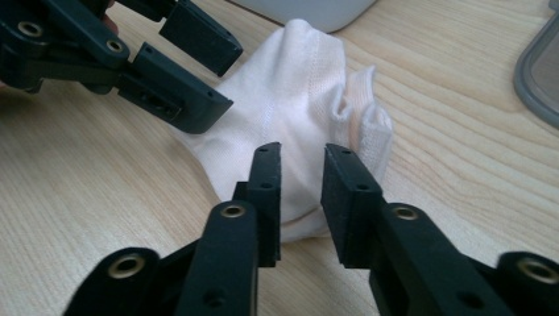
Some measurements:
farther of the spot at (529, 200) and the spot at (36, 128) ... The spot at (36, 128).
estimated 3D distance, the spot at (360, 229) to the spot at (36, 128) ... 0.18 meters.
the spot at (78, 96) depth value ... 0.17 meters.
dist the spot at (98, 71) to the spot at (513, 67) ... 0.21 meters.
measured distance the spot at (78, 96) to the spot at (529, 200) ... 0.24 meters.
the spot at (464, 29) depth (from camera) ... 0.19 meters.
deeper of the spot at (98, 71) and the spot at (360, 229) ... The spot at (98, 71).
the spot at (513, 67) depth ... 0.17 meters.
